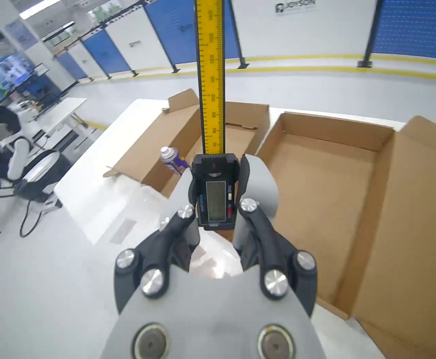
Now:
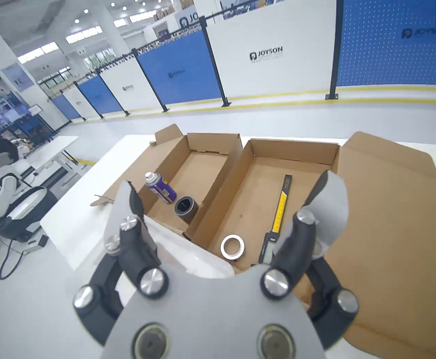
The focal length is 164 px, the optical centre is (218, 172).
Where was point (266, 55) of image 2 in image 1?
[295, 7]
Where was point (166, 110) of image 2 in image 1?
[176, 70]
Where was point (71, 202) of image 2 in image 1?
[83, 171]
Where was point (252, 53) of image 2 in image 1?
[279, 5]
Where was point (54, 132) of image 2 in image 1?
[62, 93]
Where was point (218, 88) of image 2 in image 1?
[235, 46]
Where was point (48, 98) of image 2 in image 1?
[53, 57]
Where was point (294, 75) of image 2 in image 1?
[325, 35]
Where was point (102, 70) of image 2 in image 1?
[107, 23]
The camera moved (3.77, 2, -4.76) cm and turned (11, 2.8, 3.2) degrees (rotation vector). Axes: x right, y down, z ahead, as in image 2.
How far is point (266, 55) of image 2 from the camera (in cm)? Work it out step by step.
Match in image 1: (295, 7)
Lens distortion: too large to triangulate
Depth ≈ 192.4 cm
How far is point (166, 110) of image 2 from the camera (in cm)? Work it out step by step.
Match in image 1: (176, 70)
Lens distortion: small
With the camera's turn undone = (176, 70) rotated by (-11, -2.8, -3.2) degrees = (167, 111)
Parallax in x = 167 - 166 = 1 px, too small to triangulate
Depth ≈ 337.1 cm
